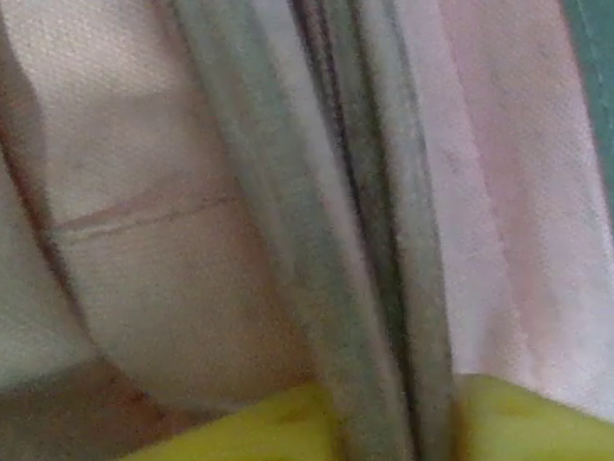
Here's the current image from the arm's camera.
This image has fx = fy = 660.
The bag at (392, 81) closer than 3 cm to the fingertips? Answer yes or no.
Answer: no
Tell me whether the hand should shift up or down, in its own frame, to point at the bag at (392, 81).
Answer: up
